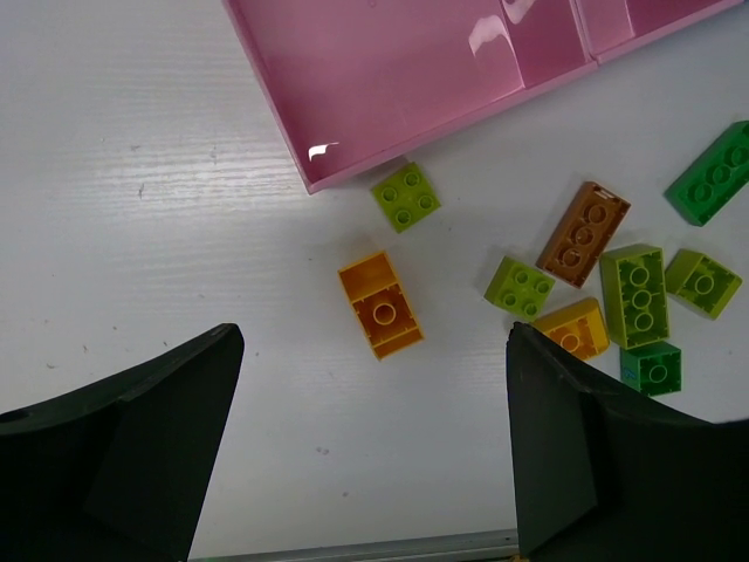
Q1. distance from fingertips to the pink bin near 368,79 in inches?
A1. around 7.3 inches

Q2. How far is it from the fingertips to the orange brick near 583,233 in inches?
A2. around 8.6 inches

